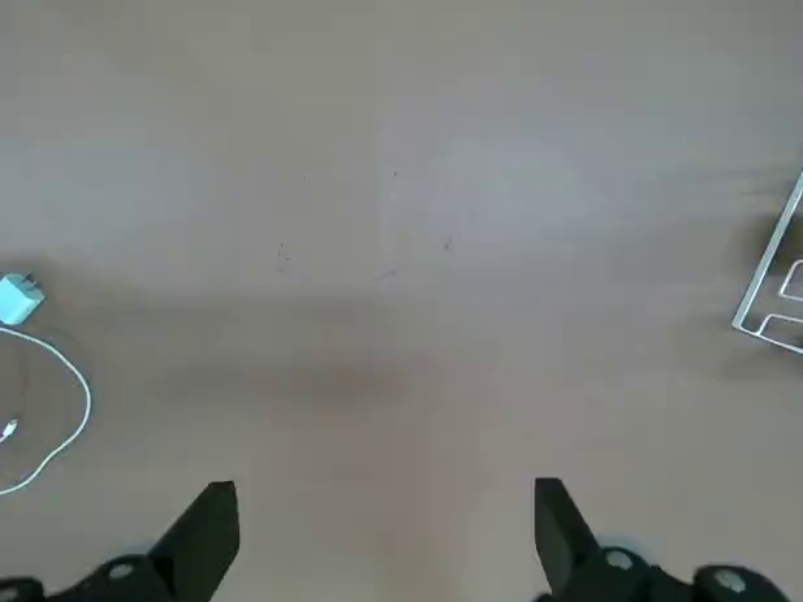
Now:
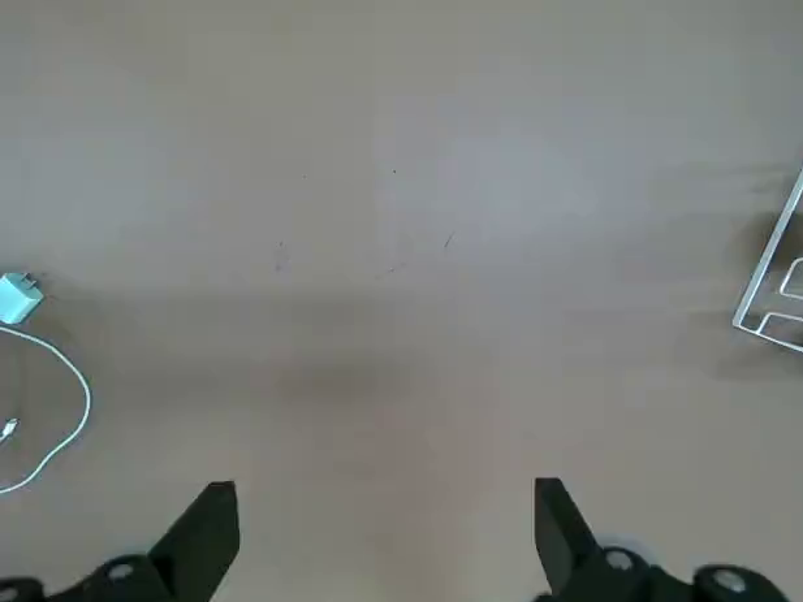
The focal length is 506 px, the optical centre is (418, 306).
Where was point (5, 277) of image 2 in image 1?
[6, 278]
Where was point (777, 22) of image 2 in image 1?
[777, 25]
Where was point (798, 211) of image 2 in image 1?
[798, 213]
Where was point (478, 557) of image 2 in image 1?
[478, 558]
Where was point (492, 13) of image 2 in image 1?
[493, 15]
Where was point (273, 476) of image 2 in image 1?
[274, 477]
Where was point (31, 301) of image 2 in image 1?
[32, 301]
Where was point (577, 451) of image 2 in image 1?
[577, 453]
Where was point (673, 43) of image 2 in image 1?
[673, 45]
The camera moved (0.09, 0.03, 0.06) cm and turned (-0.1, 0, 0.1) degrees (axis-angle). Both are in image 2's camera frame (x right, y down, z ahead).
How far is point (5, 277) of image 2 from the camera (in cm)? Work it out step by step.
Same point in image 1: (6, 278)
Lens distortion: small
Without the rotation = (6, 278) rotated by (0.1, 0, -0.1) degrees = (6, 278)
Shift in x = 6 − 5 = 1 px, too small to triangulate
Depth ≈ 56.7 cm
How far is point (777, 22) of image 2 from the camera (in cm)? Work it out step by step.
Same point in image 1: (777, 25)
Lens distortion: small
Without the rotation = (777, 25) rotated by (0.1, 0, -0.1) degrees = (777, 23)
Shift in y = 23 − 22 = 1 px, too small to triangulate
Depth ≈ 54.2 cm
